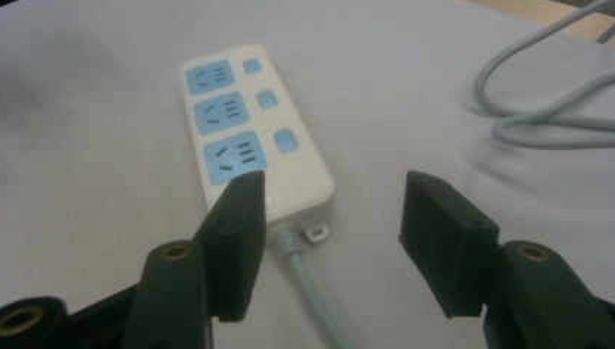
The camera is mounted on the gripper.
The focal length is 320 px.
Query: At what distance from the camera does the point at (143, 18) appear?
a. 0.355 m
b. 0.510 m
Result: a
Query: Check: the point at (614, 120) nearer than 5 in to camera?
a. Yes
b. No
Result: b
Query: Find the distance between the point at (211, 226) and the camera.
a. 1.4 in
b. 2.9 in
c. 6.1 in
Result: b
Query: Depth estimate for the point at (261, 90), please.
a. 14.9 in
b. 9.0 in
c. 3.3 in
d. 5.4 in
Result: b
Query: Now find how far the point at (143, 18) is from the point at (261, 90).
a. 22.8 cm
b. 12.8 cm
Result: a
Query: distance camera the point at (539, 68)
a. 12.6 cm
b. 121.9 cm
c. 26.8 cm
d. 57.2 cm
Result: c
